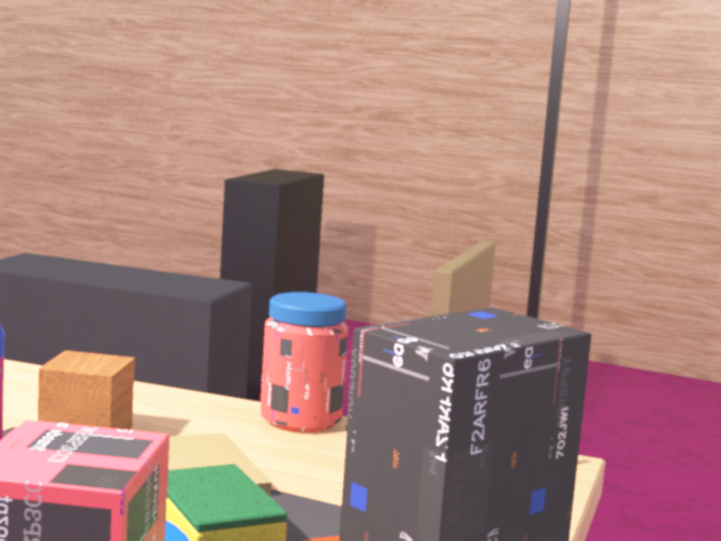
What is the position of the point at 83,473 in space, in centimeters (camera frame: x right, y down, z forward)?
(-11.0, 8.0, 48.0)

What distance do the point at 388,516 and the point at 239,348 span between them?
1852 millimetres

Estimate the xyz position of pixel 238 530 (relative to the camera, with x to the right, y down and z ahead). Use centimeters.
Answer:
(-7.1, 15.1, 70.6)

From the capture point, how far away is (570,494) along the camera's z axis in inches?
22.77

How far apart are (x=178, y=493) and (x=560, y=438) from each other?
0.891 feet

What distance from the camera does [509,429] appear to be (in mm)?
535

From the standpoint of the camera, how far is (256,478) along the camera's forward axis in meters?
0.82

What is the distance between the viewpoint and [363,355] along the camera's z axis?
54.0 cm

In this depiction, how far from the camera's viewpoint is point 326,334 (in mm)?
933

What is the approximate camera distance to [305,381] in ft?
3.07

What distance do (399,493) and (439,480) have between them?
0.03 metres

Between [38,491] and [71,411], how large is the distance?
418mm

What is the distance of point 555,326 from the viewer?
573 millimetres

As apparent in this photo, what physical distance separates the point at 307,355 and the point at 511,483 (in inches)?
15.89

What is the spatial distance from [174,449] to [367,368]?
14.14 inches

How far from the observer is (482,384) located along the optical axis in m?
0.52

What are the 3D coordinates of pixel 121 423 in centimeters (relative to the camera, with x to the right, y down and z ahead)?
(-17.8, 11.4, 90.3)

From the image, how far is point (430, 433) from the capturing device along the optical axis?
0.51 m
